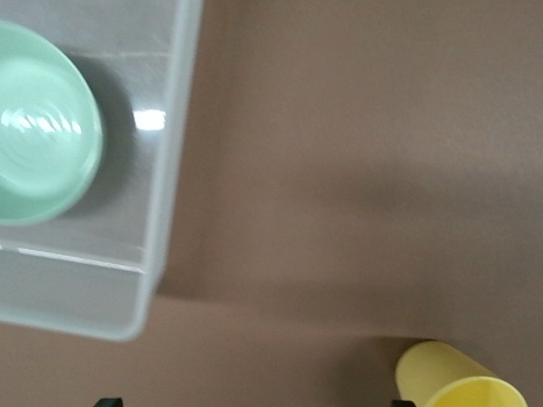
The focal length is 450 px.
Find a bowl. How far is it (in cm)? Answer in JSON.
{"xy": [6, 129], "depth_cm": 31.8}
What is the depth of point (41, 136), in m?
0.319
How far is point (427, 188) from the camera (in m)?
0.341
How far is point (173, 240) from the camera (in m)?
0.342
